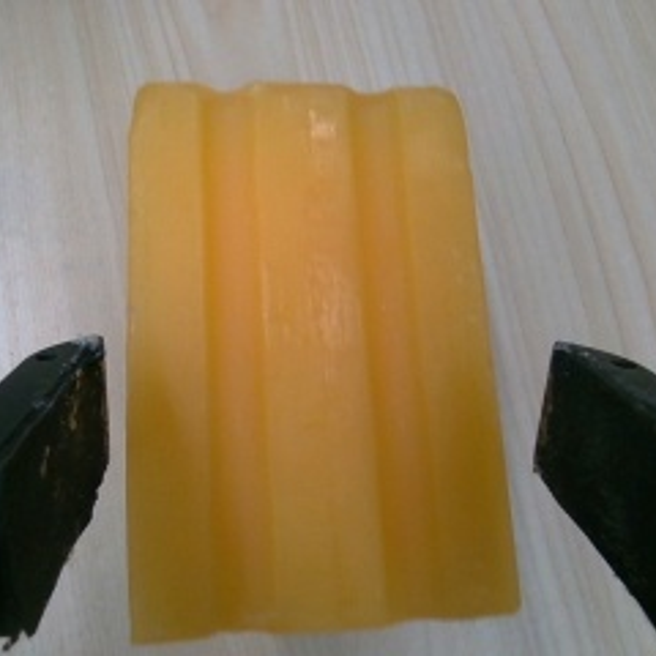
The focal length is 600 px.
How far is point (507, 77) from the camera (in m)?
0.228
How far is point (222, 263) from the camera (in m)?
0.118
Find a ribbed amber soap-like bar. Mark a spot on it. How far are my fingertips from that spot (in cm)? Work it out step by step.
Where the fingertips would meet: pixel (311, 362), depth ≈ 11.2 cm
Ribbed amber soap-like bar: pixel (318, 512), depth ≈ 10.7 cm
Ahead = object depth - fingertip depth = 10.7 - 11.2 = -0.5 cm
Right of the fingertips ≈ 0.1 cm
Down from the fingertips ≈ 2.7 cm
Distance = √(ahead² + right² + down²) = √((-0.5)² + 0.1² + 2.7²) = 2.7 cm
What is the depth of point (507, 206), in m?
0.218
